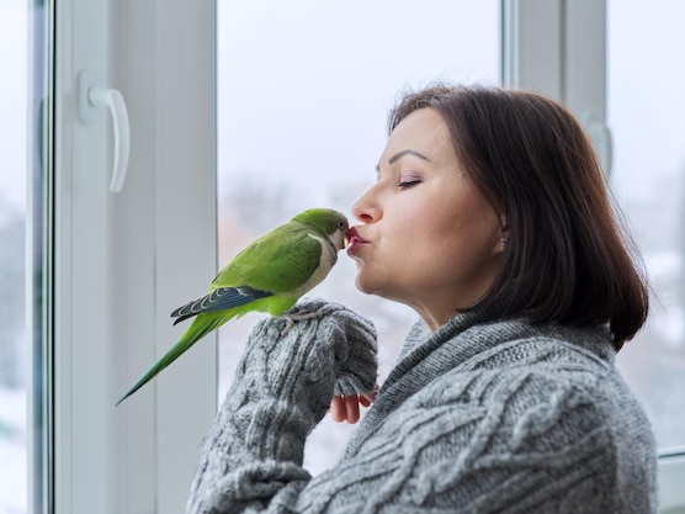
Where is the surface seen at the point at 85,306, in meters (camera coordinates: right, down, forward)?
(-0.33, 0.06, 1.05)

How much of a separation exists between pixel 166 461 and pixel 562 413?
640 mm

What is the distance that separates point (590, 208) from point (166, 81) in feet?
1.88

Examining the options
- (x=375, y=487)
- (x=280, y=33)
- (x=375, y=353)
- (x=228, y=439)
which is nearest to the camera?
(x=375, y=487)

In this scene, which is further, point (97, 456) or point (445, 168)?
point (97, 456)

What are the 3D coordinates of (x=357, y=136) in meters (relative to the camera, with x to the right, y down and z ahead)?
(0.02, -0.19, 1.27)

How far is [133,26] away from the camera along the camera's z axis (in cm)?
107

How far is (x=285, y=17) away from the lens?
3.88ft

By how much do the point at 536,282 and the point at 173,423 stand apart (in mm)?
556

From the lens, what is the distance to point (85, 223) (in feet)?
3.44

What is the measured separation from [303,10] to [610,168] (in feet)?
1.97

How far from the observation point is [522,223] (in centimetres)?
83

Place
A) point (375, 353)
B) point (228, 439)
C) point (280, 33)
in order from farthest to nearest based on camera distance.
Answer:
1. point (280, 33)
2. point (375, 353)
3. point (228, 439)

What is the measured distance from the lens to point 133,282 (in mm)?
1090

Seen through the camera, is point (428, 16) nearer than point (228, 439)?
No

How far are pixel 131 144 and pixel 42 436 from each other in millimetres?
398

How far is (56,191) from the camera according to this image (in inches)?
40.7

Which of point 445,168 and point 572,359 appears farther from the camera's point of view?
point 445,168

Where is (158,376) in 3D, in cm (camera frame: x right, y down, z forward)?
(-25, 16, 110)

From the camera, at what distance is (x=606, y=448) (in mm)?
651

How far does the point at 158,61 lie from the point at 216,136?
0.42ft

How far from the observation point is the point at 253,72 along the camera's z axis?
117cm

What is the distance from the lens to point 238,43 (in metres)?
1.16
